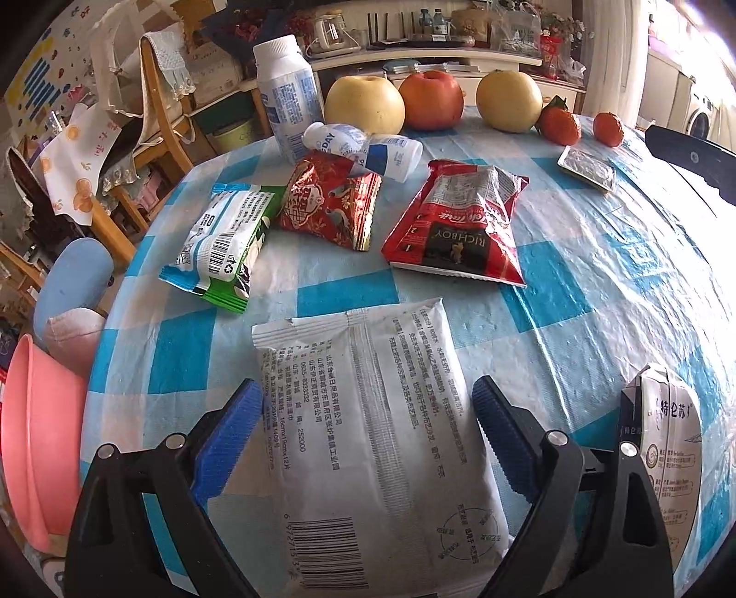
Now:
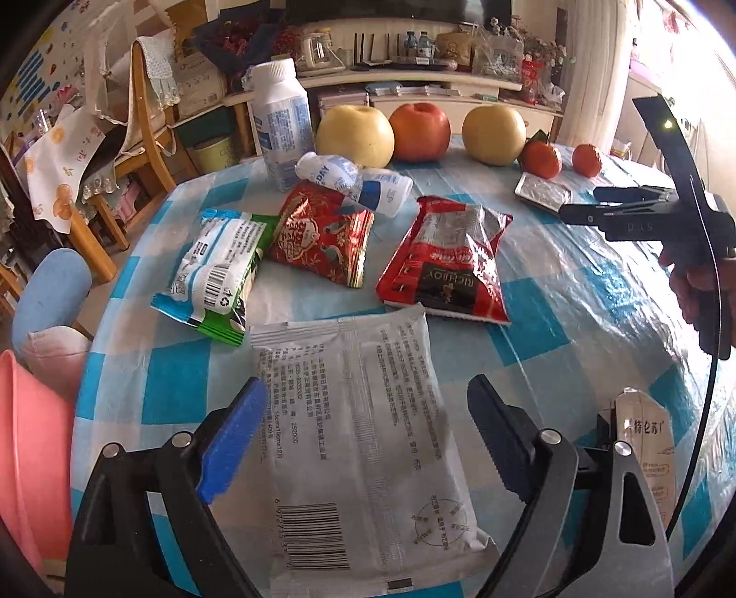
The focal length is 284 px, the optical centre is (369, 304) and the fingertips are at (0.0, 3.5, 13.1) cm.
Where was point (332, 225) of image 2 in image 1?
[337, 189]
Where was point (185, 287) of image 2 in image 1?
[190, 257]
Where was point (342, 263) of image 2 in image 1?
[348, 226]
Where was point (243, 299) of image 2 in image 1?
[248, 266]
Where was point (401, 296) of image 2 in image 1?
[408, 255]
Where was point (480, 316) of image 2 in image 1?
[493, 277]
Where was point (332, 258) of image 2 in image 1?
[337, 222]
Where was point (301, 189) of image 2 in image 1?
[309, 158]
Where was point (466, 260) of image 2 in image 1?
[477, 219]
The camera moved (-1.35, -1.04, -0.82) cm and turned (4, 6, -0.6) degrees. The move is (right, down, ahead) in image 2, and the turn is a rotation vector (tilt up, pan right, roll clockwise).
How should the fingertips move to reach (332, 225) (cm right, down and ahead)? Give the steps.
Match in image 1: (337, 189)
Lens distortion: small
Corrected for the turn = (337, 189) rotated by (-4, -6, 0.6) degrees = (309, 209)
Disparity in x = 309 − 332 = -23 px
Pixels from centre = 309 − 369 = -60 px
Depth = (focal length × move right − pixels from centre × move ahead) ÷ disparity = (284 × (-1.35) − (-60) × (-0.82)) ÷ (-23) = (-383.4 − 49.2) ÷ (-23) = -432.6 ÷ (-23) = 18.8 cm
Right of the camera ≈ -2.5 cm
Down from the camera ≈ -5.4 cm
Offset = (right, down, depth) − fingertips = (-2.5, -5.4, 18.8) − (0.0, 3.5, 13.1) = (-2.5, -8.9, 5.7) cm
Between the fingers? no
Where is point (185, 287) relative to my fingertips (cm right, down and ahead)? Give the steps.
Match in image 1: (190, 257)
Lens distortion: large, but it mostly cancels out here
Corrected for the turn = (190, 257) rotated by (-4, -6, 0.6) degrees = (148, 272)
Disparity in x = 148 − 185 = -37 px
Pixels from centre = 148 − 369 = -221 px
Depth = (focal length × move right − pixels from centre × move ahead) ÷ disparity = (284 × (-1.35) − (-221) × (-0.82)) ÷ (-37) = (-383.4 − 181.22) ÷ (-37) = -564.62 ÷ (-37) = 15.3 cm
Right of the camera ≈ -11.8 cm
Down from the camera ≈ -1.1 cm
Offset = (right, down, depth) − fingertips = (-11.8, -1.1, 15.3) − (0.0, 3.5, 13.1) = (-11.8, -4.6, 2.2) cm
Between the fingers? no
